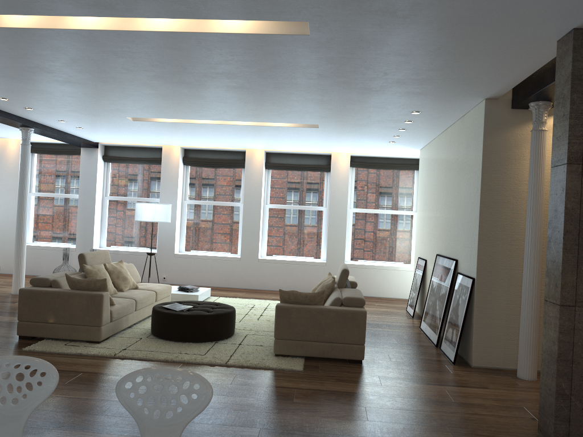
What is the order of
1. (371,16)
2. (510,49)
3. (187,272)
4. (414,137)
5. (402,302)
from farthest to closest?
(187,272) > (402,302) > (414,137) > (510,49) > (371,16)

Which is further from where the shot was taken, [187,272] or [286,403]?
[187,272]

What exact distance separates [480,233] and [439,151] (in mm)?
2595

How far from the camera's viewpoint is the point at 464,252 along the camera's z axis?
613cm

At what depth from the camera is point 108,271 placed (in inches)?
281

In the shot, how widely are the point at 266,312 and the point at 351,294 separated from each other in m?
2.63

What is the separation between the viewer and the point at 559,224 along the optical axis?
365cm

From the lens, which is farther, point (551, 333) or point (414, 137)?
point (414, 137)

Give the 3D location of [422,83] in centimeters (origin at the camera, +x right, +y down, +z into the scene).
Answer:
(135, -138, 518)

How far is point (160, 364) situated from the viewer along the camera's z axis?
201 inches

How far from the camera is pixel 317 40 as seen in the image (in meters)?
4.10

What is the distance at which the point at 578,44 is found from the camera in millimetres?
3581

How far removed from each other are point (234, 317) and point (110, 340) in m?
1.49

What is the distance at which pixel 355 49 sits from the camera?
14.0 ft

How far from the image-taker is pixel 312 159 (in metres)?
11.1

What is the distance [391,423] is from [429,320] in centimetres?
343

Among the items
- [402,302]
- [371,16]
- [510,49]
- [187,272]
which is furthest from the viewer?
[187,272]

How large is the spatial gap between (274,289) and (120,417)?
7.13 metres

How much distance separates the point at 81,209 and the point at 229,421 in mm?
8633

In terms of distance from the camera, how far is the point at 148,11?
12.1 ft

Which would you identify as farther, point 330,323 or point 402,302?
point 402,302

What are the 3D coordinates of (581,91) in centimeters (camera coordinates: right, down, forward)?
(206, -90, 358)

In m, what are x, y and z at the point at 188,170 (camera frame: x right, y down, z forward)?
(-2.31, -1.08, 11.33)
